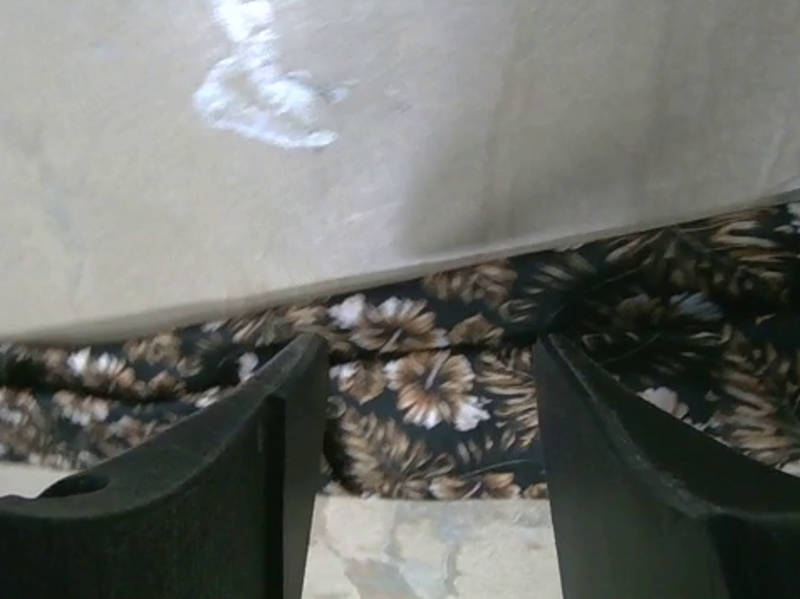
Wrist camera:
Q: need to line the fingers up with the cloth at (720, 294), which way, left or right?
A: Right.
